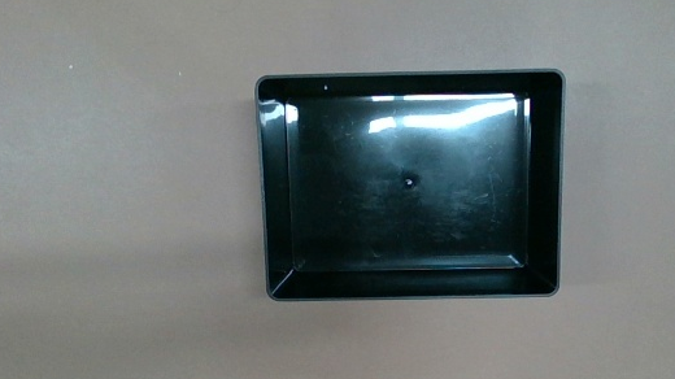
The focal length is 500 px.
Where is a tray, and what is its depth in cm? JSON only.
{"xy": [410, 186], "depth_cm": 63.3}
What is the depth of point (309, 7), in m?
0.605
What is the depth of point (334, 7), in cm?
60.4
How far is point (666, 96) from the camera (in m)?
0.606
